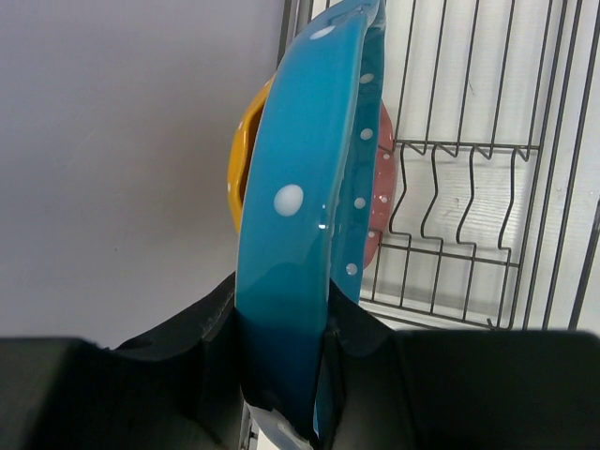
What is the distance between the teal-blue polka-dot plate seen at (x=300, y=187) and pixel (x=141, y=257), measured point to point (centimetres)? Roughly 25.3 cm in a straight line.
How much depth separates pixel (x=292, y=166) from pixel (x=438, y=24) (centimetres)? 29.2 cm.
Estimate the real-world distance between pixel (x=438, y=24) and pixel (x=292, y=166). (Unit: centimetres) Roughly 38.5 cm in a straight line.
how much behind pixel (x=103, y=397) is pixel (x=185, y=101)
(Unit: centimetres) 28.0 cm more distance.
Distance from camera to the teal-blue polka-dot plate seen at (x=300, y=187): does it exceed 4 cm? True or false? true
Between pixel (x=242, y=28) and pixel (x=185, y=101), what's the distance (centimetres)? About 11.8 cm.
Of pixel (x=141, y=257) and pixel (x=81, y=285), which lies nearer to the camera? That would be pixel (x=81, y=285).
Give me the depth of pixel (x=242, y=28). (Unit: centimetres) Depth: 37.4 cm.
